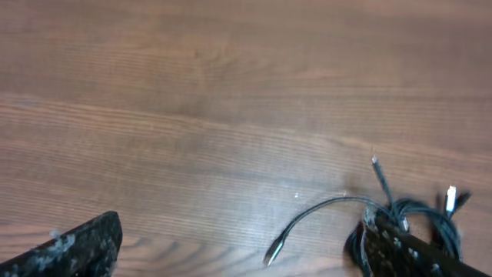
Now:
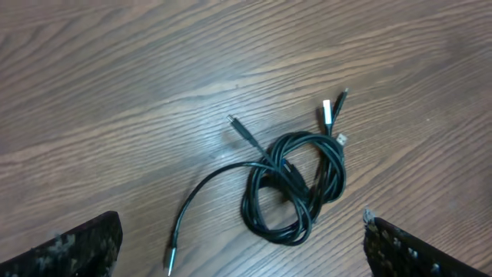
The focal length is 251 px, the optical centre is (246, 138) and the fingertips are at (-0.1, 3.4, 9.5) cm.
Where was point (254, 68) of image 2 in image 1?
[388, 143]
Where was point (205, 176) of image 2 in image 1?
[329, 199]
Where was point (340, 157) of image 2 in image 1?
[457, 244]
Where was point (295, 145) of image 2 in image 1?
[415, 211]
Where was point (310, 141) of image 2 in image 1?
[430, 214]
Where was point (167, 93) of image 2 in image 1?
[318, 130]
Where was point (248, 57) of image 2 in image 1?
[385, 133]
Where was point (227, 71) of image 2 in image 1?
[366, 135]
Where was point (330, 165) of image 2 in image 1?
[444, 248]
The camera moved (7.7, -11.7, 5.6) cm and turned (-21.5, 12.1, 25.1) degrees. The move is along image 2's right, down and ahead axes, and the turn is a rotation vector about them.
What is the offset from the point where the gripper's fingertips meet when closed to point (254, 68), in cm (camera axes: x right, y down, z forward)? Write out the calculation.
Same point in image 1: (388, 143)
Lens distortion: small
Corrected for the turn = (388, 143) rotated by (21.5, -12.1, -25.1) degrees = (305, -1)
Shift in y = -1 - 68 = -69 px
Pixels from centre = -1 - 138 = -139 px
Depth = (focal length * move down - pixels from centre * move ahead) / shift = (251 * (-11.7) - (-139) * 5.6) / (-69) = (-2936.7 - (-778.4)) / (-69) = -2158.3 / (-69) = 31.3 cm
Right of the camera = (x - centre x) * depth / focal length = (254 - 246) * 31.3 / 251 = 1.0 cm
Down from the camera = (y - centre y) * depth / focal length = (68 - 138) * 31.3 / 251 = -8.7 cm
Offset = (right, down, depth) - fingertips = (1.0, -8.7, 31.3) - (-0.1, 3.4, 9.5) = (1.1, -12.1, 21.8) cm
Between the fingers? no
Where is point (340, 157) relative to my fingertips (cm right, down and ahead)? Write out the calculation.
Same point in image 1: (457, 244)
Lens distortion: small
Corrected for the turn = (457, 244) rotated by (21.5, -12.1, -25.1) degrees = (379, 67)
Shift in y = 67 - 157 = -90 px
Pixels from centre = 67 - 138 = -71 px
Depth = (focal length * move down - pixels from centre * move ahead) / shift = (251 * (-11.7) - (-71) * 5.6) / (-90) = (-2936.7 - (-397.6)) / (-90) = -2539.1 / (-90) = 28.2 cm
Right of the camera = (x - centre x) * depth / focal length = (340 - 246) * 28.2 / 251 = 10.6 cm
Down from the camera = (y - centre y) * depth / focal length = (157 - 138) * 28.2 / 251 = 2.1 cm
Offset = (right, down, depth) - fingertips = (10.6, 2.1, 28.2) - (-0.1, 3.4, 9.5) = (10.7, -1.3, 18.7) cm
Between the fingers? no
